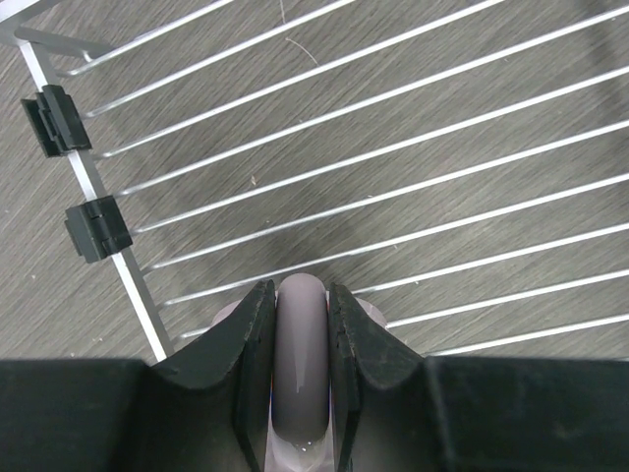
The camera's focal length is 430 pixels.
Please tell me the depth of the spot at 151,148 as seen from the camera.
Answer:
28.5 centimetres.
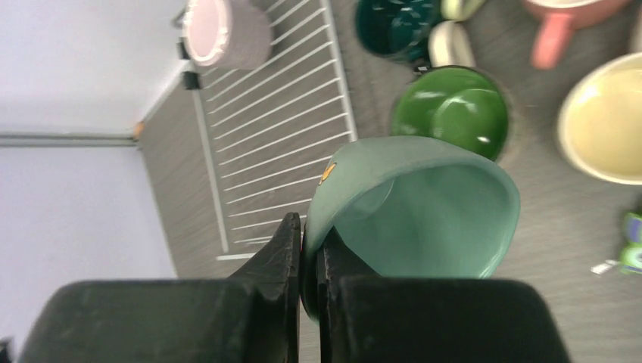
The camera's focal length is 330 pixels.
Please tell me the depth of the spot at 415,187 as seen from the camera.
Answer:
16.4 centimetres.
